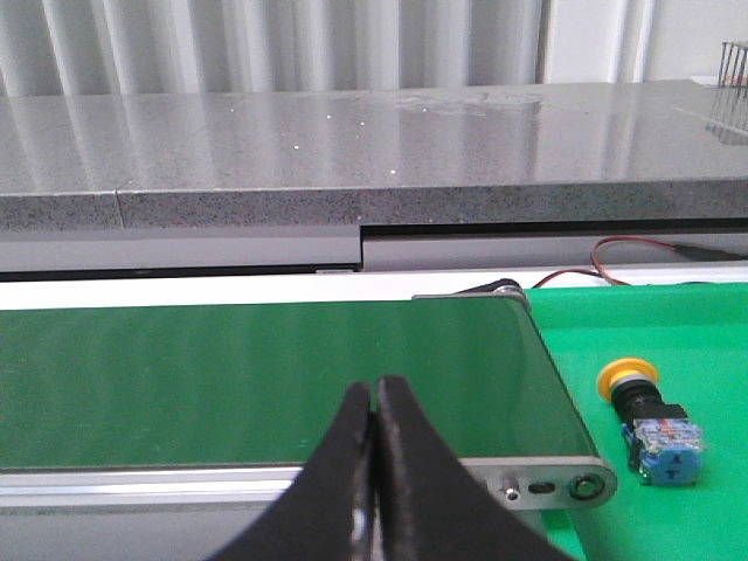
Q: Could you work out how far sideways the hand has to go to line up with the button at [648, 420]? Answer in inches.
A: 6.1 inches right
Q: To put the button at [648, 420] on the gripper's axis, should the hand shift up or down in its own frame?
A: down
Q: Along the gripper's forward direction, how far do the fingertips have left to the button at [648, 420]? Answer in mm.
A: approximately 184 millimeters
